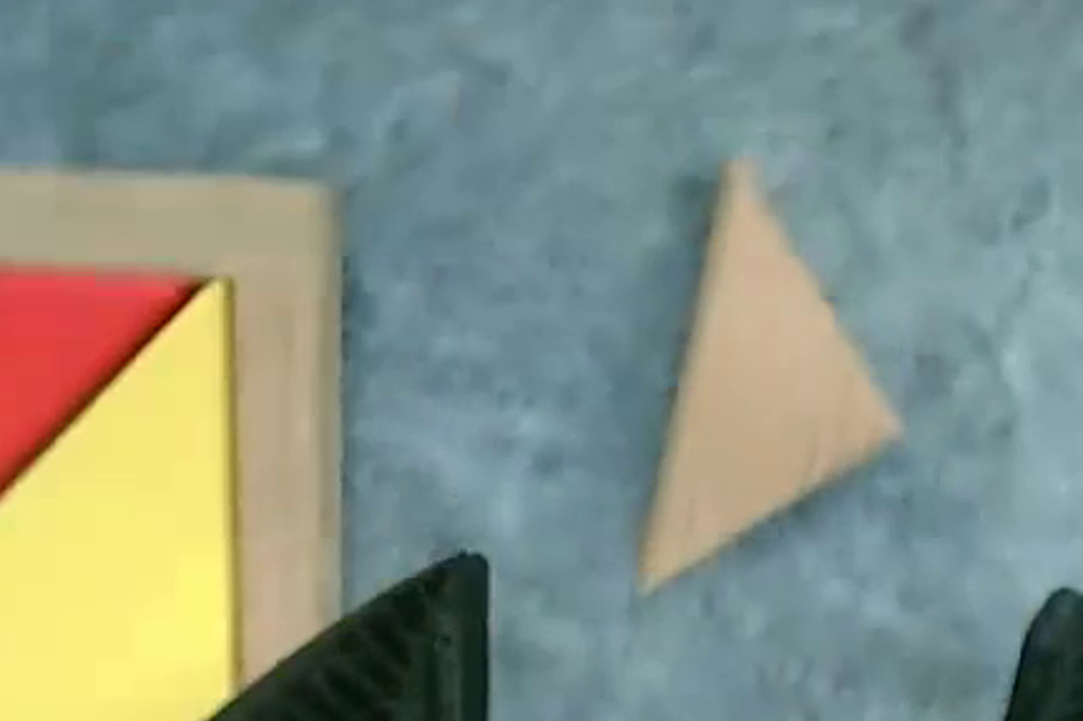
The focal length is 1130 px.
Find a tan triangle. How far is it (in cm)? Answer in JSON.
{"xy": [780, 408], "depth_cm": 12.0}
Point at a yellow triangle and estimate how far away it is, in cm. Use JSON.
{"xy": [54, 654], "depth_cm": 12.9}
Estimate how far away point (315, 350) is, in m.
0.122
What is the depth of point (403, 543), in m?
0.134
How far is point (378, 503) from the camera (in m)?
0.134
